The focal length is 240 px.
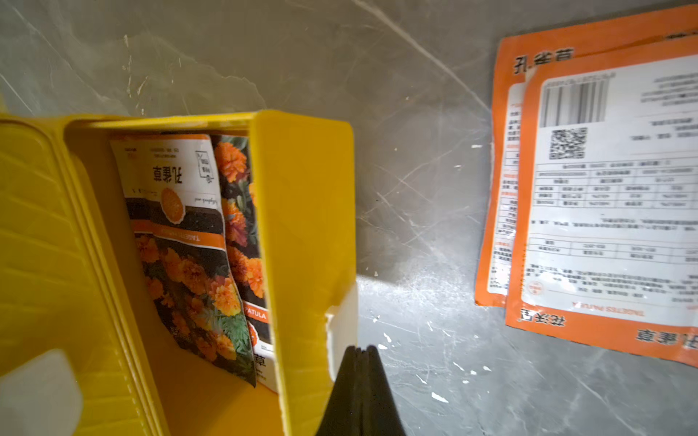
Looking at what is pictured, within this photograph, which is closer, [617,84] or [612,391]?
[617,84]

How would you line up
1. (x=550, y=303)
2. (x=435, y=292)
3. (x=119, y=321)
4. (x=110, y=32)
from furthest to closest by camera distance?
(x=110, y=32) → (x=435, y=292) → (x=550, y=303) → (x=119, y=321)

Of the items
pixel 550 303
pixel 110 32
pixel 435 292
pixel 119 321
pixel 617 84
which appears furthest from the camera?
pixel 110 32

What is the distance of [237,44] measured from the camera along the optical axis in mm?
221

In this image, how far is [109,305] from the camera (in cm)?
10.7

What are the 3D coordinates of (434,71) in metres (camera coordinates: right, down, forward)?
(0.055, -0.095, 0.170)

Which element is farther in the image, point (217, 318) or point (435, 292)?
point (435, 292)

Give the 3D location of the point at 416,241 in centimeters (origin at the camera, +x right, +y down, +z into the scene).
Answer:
(5.2, 1.8, 20.8)

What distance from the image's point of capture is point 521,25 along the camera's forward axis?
0.481 ft

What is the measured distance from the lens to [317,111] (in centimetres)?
21.0

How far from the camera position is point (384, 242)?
0.722 ft

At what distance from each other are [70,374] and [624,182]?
0.28m

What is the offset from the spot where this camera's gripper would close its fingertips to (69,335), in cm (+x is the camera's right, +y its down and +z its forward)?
(-11.6, -0.7, 0.3)

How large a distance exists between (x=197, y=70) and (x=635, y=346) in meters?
0.42

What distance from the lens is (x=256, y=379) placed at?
19.9 cm

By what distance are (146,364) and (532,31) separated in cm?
27.4

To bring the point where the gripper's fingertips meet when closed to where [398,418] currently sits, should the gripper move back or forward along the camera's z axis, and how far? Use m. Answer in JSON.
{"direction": "back", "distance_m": 0.033}

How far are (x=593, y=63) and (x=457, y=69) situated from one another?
7.1cm

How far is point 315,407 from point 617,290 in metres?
0.20

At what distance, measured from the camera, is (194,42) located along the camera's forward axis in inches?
9.40

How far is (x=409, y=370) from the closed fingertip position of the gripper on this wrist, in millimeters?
187

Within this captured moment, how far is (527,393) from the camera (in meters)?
0.21

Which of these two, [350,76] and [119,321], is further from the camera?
[350,76]

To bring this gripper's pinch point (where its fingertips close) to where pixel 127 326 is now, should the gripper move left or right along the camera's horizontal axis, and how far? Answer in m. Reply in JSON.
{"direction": "left", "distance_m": 0.107}

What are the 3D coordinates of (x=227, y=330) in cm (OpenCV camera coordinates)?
(-10.1, 8.2, 19.2)

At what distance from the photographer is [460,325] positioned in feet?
0.70

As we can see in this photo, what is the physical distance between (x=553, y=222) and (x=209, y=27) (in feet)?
1.06
